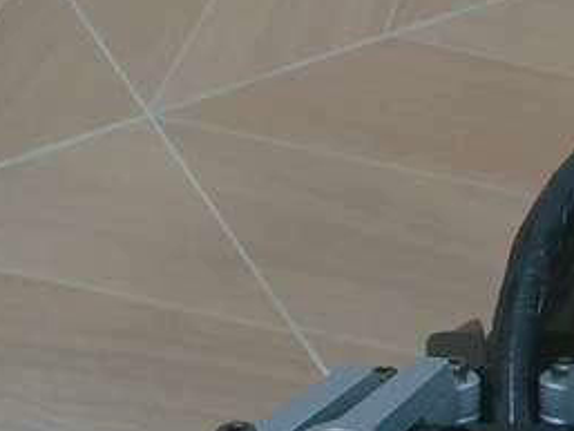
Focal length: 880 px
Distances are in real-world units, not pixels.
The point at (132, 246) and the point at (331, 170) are 14 cm apart.
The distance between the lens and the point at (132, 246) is 57 cm.
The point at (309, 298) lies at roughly 54 cm from the camera.
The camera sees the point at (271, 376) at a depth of 51 cm.
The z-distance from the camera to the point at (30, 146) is 62 cm.
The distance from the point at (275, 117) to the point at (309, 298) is 16 cm.
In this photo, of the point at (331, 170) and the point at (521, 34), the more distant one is the point at (521, 34).
